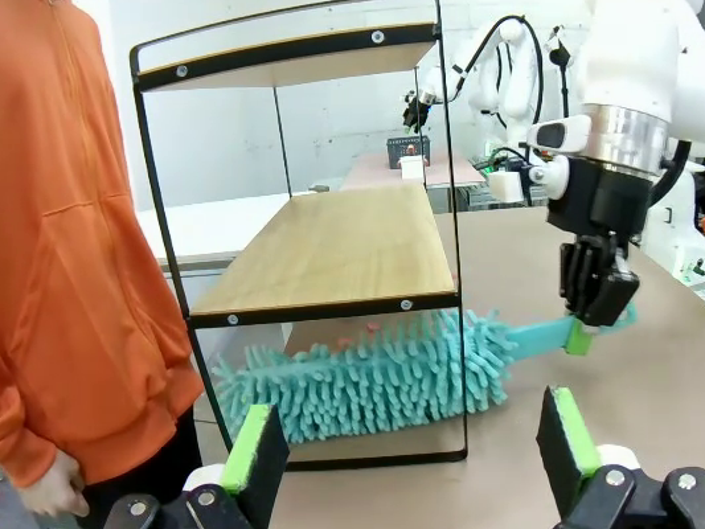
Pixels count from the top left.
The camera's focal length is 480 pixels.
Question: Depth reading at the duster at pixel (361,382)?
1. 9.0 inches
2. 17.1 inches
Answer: 2. 17.1 inches

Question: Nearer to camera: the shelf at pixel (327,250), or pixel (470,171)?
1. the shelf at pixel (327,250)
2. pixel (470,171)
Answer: 1. the shelf at pixel (327,250)

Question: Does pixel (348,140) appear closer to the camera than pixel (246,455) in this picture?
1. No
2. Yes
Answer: 1. No

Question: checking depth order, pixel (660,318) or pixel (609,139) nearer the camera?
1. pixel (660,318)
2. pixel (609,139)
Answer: 2. pixel (609,139)

